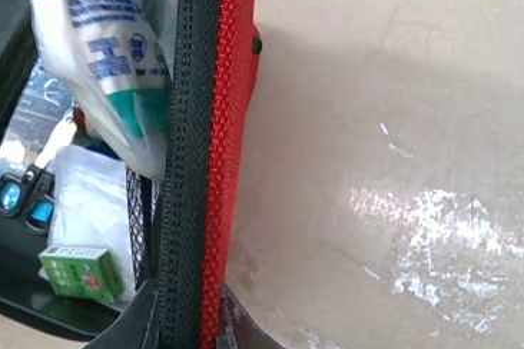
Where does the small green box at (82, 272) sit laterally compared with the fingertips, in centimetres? 7.4 centimetres to the left
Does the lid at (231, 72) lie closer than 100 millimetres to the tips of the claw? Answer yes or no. Yes
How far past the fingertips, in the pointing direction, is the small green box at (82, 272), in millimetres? About 138 millimetres
